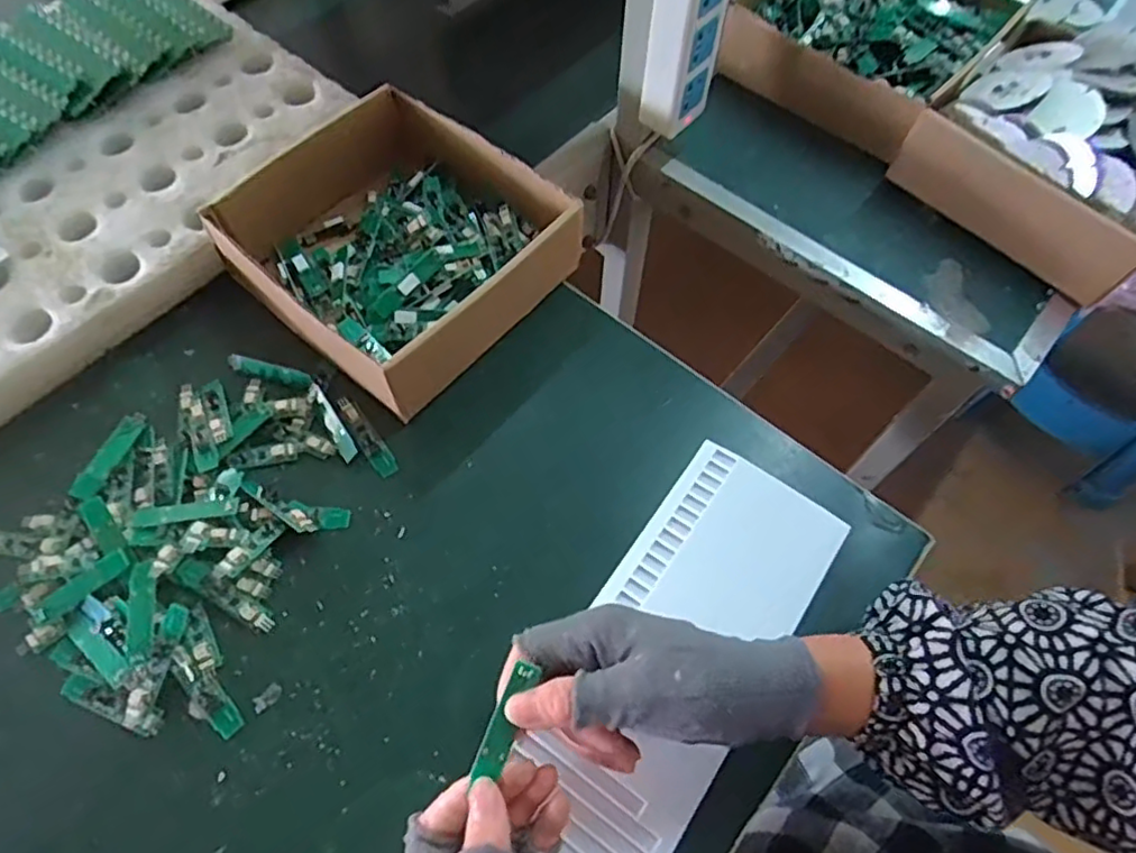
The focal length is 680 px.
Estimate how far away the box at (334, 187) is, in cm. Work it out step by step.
Edge pixels: (296, 335), (497, 147)
Real span ≈ 20.7 cm
Apparent span = sqrt((497 - 296)^2 + (335 - 147)^2) = 275 px
Depth = focal length * real span / apparent span = 680 * 20.7 / 275 = 51.2 cm
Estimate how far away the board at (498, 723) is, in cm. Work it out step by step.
Edge pixels: (525, 660), (472, 786)
Real span ≈ 6.6 cm
Apparent span = sqrt((525 - 472)^2 + (786 - 660)^2) = 137 px
Depth = focal length * real span / apparent span = 680 * 6.6 / 137 = 32.8 cm
